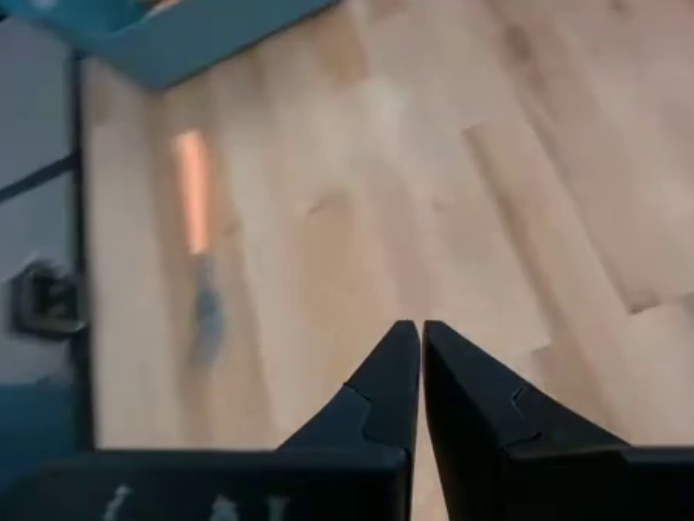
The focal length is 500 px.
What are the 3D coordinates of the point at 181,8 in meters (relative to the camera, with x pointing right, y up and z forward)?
(-0.123, 0.189, 0.385)

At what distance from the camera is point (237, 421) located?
33.3 cm

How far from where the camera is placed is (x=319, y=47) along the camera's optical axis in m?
0.416

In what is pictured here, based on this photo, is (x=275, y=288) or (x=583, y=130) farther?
(x=275, y=288)

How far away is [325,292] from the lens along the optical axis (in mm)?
340

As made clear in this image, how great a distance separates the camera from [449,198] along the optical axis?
0.327 meters

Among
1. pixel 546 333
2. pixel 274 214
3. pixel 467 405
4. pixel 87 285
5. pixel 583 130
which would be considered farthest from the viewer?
pixel 87 285

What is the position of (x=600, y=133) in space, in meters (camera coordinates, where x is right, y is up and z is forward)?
(0.158, 0.079, 0.302)

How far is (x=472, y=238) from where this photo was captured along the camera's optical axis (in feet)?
1.026

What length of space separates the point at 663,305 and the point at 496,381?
0.771 ft

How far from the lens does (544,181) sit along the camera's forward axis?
0.306 metres

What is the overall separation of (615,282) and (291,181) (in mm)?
231

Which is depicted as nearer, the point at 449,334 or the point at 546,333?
the point at 449,334

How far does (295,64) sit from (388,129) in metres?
0.114

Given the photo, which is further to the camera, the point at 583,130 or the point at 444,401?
the point at 583,130

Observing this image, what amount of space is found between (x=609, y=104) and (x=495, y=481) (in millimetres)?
311

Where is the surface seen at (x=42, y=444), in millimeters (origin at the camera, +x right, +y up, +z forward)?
(-227, -138, 391)

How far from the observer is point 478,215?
31.6 centimetres

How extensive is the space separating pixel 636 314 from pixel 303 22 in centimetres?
34.6

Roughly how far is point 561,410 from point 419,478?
23.6cm

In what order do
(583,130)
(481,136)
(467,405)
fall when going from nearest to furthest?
1. (467,405)
2. (583,130)
3. (481,136)

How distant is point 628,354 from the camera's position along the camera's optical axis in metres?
0.258

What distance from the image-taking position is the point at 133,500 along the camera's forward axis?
0.115 feet
